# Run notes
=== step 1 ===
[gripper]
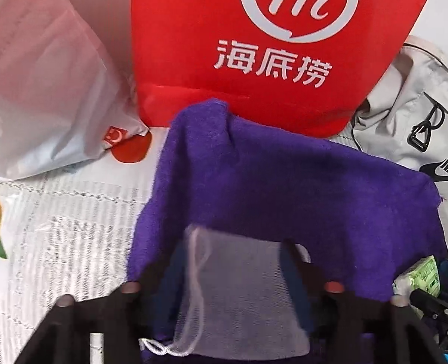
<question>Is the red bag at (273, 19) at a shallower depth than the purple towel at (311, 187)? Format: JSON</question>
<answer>{"answer": true}</answer>
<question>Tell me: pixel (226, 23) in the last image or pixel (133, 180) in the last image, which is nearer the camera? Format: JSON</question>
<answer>{"answer": "pixel (226, 23) in the last image"}</answer>
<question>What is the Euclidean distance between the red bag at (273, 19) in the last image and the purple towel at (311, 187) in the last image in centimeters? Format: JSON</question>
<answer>{"answer_cm": 15.6}</answer>
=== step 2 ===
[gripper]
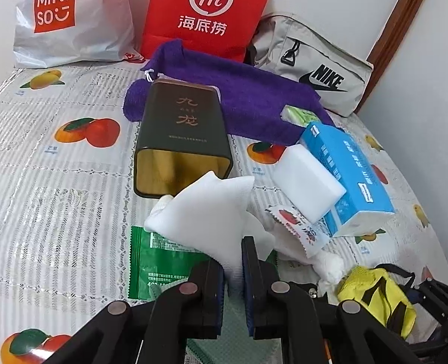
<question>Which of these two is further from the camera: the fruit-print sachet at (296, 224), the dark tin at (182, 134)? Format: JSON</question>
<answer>{"answer": "fruit-print sachet"}</answer>
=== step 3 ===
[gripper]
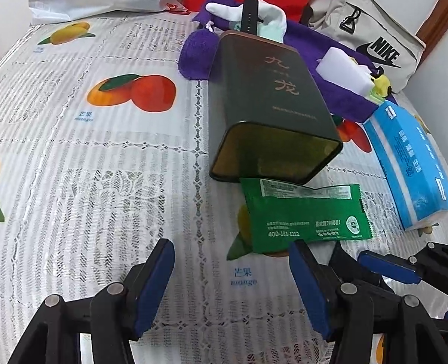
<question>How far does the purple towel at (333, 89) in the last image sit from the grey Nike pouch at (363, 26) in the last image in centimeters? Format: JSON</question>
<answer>{"answer_cm": 27.7}</answer>
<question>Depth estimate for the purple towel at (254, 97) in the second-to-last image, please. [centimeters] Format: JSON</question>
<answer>{"answer_cm": 40.7}</answer>
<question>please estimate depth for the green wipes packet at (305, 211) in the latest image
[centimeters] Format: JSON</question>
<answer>{"answer_cm": 16.7}</answer>
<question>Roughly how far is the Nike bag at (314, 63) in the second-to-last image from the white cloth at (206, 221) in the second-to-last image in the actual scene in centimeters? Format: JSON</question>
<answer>{"answer_cm": 48.3}</answer>
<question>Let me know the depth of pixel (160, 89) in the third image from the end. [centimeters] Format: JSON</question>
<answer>{"answer_cm": 18.2}</answer>
